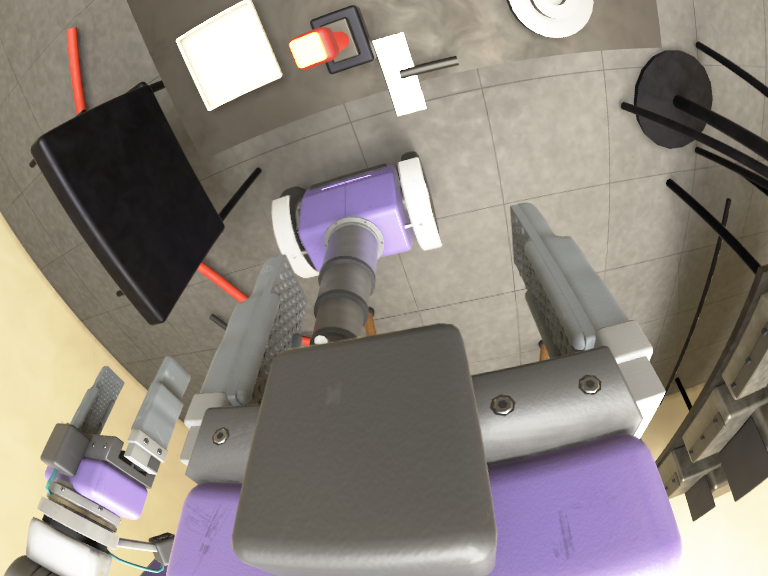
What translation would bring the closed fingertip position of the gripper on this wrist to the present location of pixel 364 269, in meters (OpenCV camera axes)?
(-0.061, -0.037, 0.861)

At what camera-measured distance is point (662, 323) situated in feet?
6.260

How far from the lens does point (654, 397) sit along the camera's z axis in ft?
0.213

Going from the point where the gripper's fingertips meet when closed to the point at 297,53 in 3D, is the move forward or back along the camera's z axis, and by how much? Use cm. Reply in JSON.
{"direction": "forward", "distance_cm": 12.0}

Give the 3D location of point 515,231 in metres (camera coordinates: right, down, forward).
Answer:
(0.051, -0.022, 0.139)

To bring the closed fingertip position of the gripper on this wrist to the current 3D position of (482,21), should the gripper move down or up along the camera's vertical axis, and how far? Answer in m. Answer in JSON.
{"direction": "up", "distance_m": 0.384}

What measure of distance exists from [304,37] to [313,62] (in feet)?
0.082

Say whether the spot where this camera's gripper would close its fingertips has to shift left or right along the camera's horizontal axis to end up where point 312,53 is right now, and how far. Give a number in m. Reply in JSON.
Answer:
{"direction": "left", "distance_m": 0.070}

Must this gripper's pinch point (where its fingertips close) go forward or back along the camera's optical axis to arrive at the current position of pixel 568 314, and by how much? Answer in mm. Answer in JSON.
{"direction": "back", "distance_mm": 66}

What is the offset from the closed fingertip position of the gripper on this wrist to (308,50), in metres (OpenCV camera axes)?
(-0.073, -0.193, 0.118)

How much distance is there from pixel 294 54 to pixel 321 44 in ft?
0.084

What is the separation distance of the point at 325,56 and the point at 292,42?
0.033m

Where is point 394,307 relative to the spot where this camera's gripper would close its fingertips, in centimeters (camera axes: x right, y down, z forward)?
(4.6, 11.2, 173.5)

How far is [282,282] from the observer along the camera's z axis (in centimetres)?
14.8

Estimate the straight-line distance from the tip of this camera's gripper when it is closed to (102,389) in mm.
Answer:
327

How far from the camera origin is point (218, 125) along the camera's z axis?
56.6 centimetres

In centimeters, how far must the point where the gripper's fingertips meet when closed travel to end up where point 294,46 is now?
24.4

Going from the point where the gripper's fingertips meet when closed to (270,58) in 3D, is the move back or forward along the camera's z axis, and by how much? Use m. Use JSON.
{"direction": "forward", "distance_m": 0.315}

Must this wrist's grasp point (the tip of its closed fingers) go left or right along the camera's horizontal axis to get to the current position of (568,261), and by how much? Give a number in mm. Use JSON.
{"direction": "right", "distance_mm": 49}

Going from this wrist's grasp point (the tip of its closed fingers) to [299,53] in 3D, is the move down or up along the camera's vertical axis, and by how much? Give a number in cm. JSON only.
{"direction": "up", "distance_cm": 19.2}
